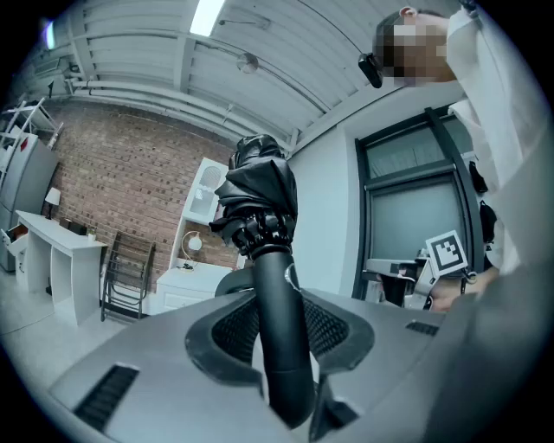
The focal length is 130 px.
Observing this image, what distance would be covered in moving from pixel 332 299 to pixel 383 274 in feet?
0.74

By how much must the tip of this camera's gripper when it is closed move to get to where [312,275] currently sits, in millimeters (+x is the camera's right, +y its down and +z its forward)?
(312, 436, 1023)

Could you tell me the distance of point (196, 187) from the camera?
116.8 centimetres

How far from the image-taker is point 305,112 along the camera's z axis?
1.49 m

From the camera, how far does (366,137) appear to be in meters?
1.28

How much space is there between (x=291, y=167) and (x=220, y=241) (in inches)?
62.29

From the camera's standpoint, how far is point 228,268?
1492mm

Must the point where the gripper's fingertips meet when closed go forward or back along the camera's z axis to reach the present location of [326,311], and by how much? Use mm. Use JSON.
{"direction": "back", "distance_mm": 41}

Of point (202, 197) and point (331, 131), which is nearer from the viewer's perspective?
point (202, 197)

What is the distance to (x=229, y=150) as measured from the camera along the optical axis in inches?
67.60

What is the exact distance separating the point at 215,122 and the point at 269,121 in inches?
31.81

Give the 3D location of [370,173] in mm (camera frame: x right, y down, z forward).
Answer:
(1086, -574, 1294)

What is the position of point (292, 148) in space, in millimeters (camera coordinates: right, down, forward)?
(214, -1057, 1715)

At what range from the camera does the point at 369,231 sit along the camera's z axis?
106.7 centimetres

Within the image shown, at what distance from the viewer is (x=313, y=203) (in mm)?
1392

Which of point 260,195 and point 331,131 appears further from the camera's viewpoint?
point 331,131

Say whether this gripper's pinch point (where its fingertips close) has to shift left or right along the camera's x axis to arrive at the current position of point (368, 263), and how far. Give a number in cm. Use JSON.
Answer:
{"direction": "right", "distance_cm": 18.6}

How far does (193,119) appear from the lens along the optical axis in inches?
51.45

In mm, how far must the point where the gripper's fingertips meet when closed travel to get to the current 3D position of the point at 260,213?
65

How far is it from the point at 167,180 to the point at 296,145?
1843mm

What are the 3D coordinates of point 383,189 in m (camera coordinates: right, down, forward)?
(1.027, -0.314, 1.039)

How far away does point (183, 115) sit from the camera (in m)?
1.23

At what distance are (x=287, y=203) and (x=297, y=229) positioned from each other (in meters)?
1.42

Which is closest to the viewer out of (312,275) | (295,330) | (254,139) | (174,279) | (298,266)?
(295,330)

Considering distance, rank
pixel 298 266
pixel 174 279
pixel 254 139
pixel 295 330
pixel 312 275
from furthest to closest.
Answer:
1. pixel 298 266
2. pixel 312 275
3. pixel 174 279
4. pixel 254 139
5. pixel 295 330

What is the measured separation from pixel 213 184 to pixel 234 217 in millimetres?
1363
